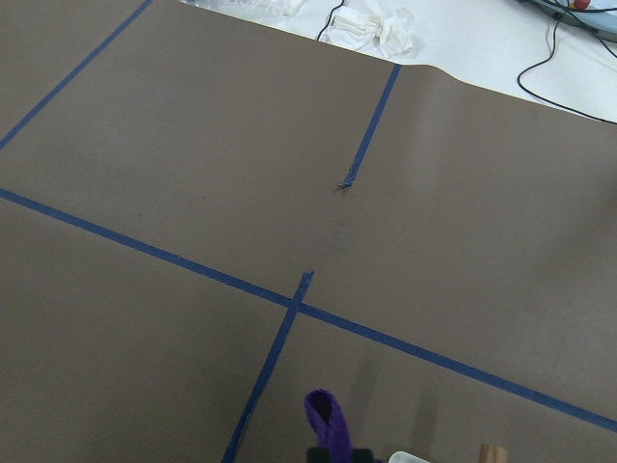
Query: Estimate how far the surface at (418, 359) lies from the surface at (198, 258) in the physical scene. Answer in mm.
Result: ~243 mm
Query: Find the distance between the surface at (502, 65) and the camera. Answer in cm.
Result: ~82.6 cm
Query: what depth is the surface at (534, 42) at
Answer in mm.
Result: ~866 mm
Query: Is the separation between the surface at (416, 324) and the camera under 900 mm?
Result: Yes
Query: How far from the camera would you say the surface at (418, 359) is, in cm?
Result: ~42.4 cm
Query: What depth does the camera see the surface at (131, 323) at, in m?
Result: ~0.427 m
